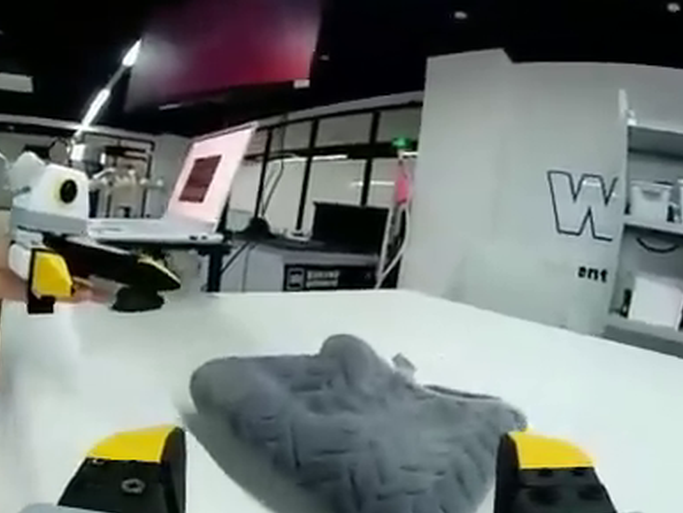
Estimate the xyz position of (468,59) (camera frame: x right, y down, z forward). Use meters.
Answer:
(1.070, -1.660, 2.712)

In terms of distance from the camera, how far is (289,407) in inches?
9.24

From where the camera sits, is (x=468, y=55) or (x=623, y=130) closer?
(x=623, y=130)

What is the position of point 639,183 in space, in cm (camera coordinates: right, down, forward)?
(177.4, -44.7, 167.5)

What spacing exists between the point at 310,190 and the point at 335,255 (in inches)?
92.13

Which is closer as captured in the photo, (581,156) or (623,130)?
(623,130)

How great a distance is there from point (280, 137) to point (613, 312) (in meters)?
4.847

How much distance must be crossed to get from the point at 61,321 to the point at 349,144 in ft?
14.218

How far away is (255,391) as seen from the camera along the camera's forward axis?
0.830ft

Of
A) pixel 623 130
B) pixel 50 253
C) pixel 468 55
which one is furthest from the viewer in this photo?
pixel 468 55

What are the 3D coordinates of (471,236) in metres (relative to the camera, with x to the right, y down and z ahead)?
(0.973, -0.154, 2.689)

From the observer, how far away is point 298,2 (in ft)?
1.946

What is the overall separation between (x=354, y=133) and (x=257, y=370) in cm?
443.9

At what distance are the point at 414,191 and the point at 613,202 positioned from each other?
1.593m

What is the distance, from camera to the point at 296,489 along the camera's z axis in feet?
0.639

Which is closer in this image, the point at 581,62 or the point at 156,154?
the point at 581,62

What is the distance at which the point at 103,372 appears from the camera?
1.059 feet

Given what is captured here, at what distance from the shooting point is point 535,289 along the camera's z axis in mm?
1121

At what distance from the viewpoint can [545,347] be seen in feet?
2.353

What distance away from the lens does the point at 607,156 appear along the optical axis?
85.70 inches

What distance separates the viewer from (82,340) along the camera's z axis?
384 millimetres

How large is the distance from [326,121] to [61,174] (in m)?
4.787

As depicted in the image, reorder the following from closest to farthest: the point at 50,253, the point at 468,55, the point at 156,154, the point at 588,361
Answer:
the point at 50,253
the point at 588,361
the point at 468,55
the point at 156,154
